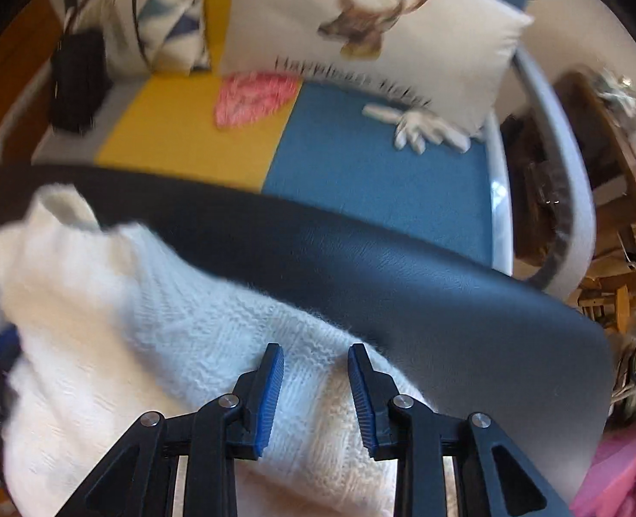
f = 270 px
Q: Distance of pixel (196, 376) from camera < 6 in? Return a boolean.
A: True
Q: Distance of the sweater at (149, 324) from camera < 3 in? Return a boolean.
A: False
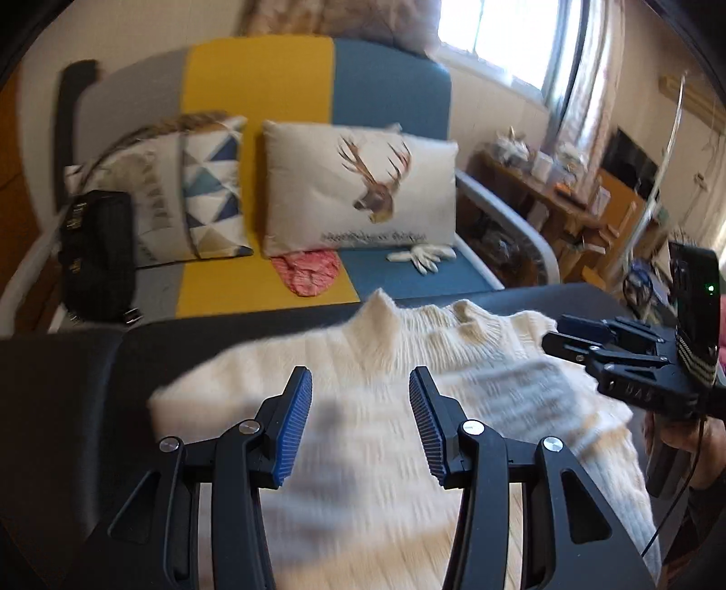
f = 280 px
Q: Distance of pixel (538, 360) from camera < 20 in? Return a boolean.
A: True
Q: Distance of pixel (414, 141) from camera < 30 in? Return a boolean.
A: True
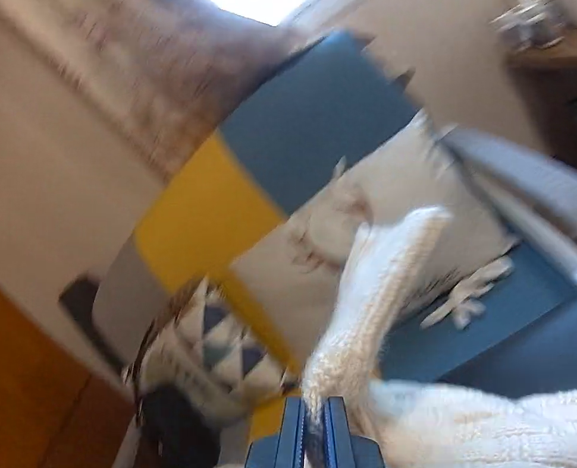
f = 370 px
Q: Distance of the knit sleeve at (380, 298) from camera < 3 in? Return a boolean.
A: False
Q: Distance of pixel (466, 135) from camera < 10 in? Return a boolean.
A: False
